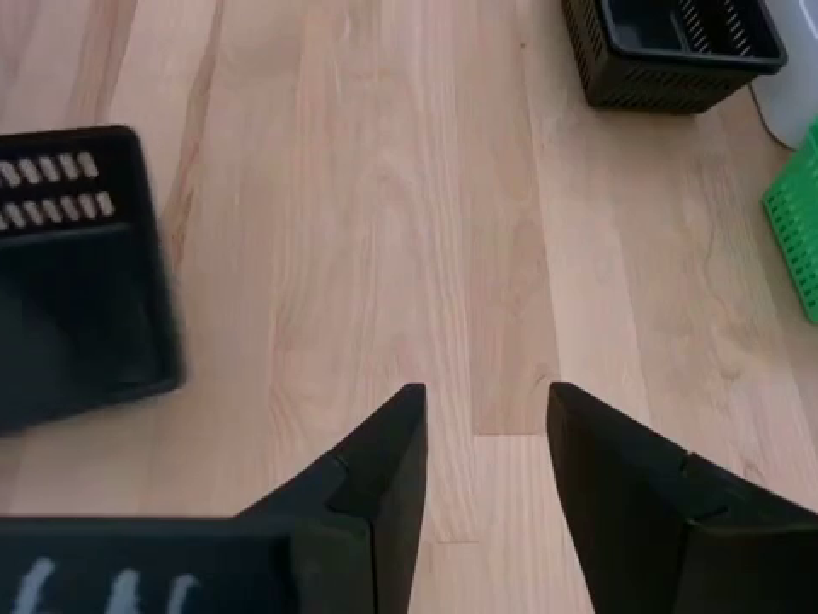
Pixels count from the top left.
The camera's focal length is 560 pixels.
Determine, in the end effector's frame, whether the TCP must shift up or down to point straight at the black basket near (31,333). Down
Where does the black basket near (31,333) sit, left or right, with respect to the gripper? Left
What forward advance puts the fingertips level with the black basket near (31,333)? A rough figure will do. 11 cm
